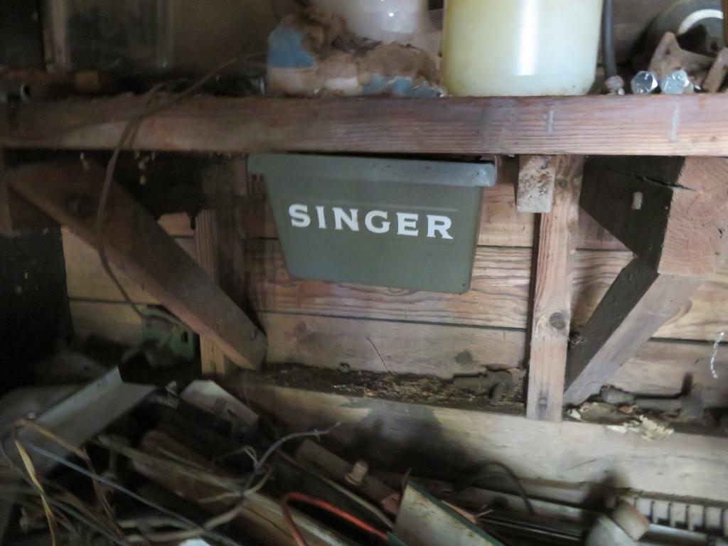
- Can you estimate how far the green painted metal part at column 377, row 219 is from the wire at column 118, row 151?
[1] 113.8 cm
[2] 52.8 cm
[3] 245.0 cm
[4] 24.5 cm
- [4]
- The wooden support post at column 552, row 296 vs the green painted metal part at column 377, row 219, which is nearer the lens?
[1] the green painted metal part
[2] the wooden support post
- [1]
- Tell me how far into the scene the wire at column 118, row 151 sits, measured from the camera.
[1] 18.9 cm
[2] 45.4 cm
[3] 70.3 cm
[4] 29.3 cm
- [3]
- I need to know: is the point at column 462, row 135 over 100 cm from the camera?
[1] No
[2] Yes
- [1]
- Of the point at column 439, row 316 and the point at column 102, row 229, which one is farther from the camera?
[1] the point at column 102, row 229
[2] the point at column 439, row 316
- [2]
